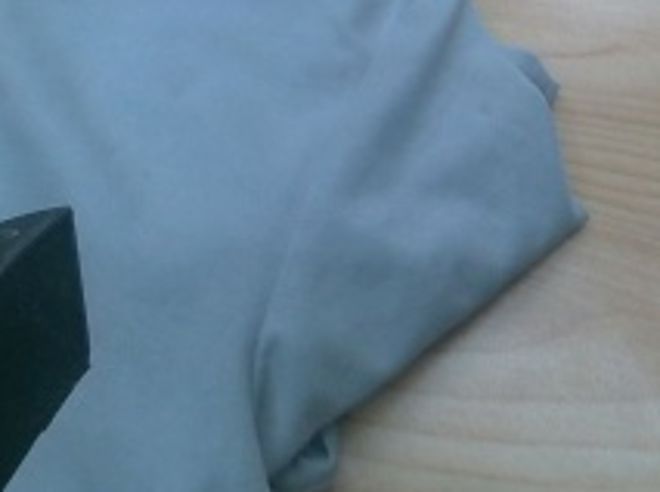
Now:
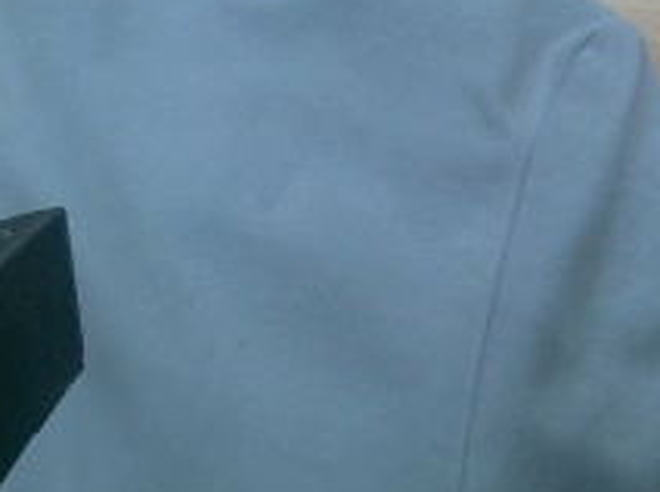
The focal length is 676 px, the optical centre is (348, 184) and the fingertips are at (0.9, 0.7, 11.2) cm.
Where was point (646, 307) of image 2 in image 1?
[440, 159]
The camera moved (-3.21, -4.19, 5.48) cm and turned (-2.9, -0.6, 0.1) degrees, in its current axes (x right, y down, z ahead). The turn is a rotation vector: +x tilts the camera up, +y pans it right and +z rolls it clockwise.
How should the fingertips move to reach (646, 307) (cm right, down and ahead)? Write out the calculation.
Match in image 1: (440, 159)
Lens distortion: small
With the camera's turn undone = (440, 159) rotated by (2.9, 0.6, -0.1) degrees = (447, 124)
Disparity in x = 447 - 646 = -199 px
Pixels from centre = 447 - 348 = 99 px
Depth = (focal length * move right - pixels from centre * move ahead) / disparity = (676 * (-3.21) - 99 * 5.48) / (-199) = (-2169.96 - 542.52) / (-199) = -2712.48 / (-199) = 13.6 cm
Right of the camera = (x - centre x) * depth / focal length = (646 - 348) * 13.6 / 676 = 6.0 cm
Down from the camera = (y - centre y) * depth / focal length = (307 - 184) * 13.6 / 676 = 2.5 cm
From the fingertips = (right, down, depth) - fingertips = (6.0, 2.5, 13.6) - (0.9, 0.7, 11.2) = (5.1, 1.8, 2.4) cm
Is that point where the fingertips would close? no
